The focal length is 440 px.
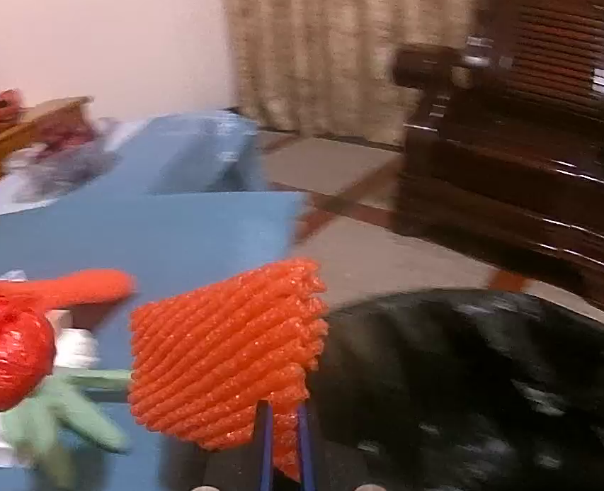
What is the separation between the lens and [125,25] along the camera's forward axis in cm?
193.2

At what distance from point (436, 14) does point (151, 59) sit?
1.478 m

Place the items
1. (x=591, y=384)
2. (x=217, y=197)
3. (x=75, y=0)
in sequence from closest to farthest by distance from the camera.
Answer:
1. (x=591, y=384)
2. (x=217, y=197)
3. (x=75, y=0)

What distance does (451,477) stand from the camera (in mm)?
346

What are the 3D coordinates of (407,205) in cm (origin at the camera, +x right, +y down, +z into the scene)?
(34.6, -13.7, 140.5)

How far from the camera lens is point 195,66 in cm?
238.6

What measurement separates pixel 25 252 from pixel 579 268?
1323mm

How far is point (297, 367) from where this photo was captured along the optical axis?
124 mm

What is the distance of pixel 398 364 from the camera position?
0.354m

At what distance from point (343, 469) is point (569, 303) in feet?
4.165

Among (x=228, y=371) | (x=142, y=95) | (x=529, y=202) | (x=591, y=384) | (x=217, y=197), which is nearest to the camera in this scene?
(x=228, y=371)

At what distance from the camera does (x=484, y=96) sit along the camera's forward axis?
157.6cm

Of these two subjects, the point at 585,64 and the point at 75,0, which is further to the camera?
the point at 75,0

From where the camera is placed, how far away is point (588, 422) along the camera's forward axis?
0.263 m

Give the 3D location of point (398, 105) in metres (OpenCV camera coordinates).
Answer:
(0.502, -0.740, 2.163)

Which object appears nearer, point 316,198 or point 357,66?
point 316,198

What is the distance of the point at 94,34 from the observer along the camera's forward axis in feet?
5.920

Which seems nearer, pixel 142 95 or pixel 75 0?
pixel 75 0

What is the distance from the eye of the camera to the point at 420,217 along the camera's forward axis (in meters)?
1.390

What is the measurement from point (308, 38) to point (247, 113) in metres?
0.693

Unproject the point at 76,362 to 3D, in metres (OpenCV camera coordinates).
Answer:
(-0.192, 0.095, 0.325)

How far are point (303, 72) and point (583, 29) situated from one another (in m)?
1.534

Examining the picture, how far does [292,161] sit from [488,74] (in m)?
1.051
